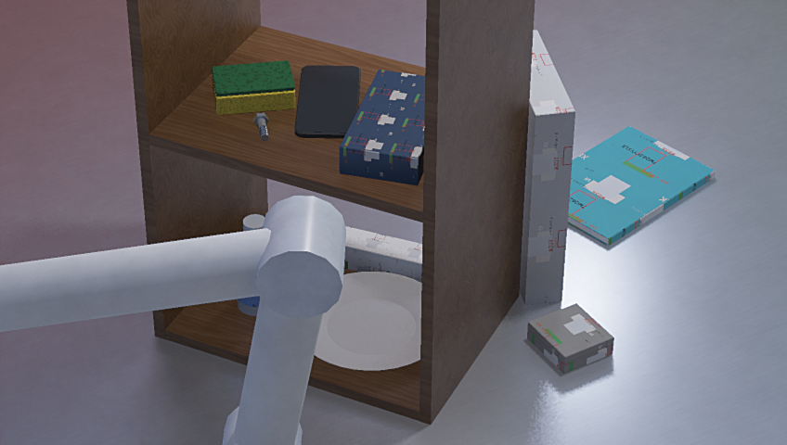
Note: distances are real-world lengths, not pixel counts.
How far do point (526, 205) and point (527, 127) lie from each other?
4.70 inches

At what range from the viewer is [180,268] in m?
1.986

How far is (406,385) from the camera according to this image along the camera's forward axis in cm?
250.0

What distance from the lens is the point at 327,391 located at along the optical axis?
2512mm

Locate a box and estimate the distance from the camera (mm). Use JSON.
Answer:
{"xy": [570, 337], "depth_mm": 2555}

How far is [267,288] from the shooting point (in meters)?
1.985

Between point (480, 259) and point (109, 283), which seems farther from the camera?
point (480, 259)

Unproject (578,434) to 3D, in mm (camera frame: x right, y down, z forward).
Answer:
(225, 258, 2452)

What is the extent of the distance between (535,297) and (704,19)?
80.1 centimetres

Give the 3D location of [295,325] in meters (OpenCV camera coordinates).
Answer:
(-0.099, 0.104, 2.031)

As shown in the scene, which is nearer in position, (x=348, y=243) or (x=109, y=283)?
(x=109, y=283)

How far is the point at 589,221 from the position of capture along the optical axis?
2783 millimetres

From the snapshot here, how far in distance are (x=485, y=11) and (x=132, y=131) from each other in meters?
0.882

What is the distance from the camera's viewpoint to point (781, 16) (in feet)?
10.683

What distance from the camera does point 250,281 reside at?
1.991 m

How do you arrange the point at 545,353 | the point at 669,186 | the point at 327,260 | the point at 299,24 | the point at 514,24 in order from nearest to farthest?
the point at 327,260 → the point at 514,24 → the point at 545,353 → the point at 669,186 → the point at 299,24

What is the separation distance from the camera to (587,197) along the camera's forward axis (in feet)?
9.281

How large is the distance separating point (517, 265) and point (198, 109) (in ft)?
1.562
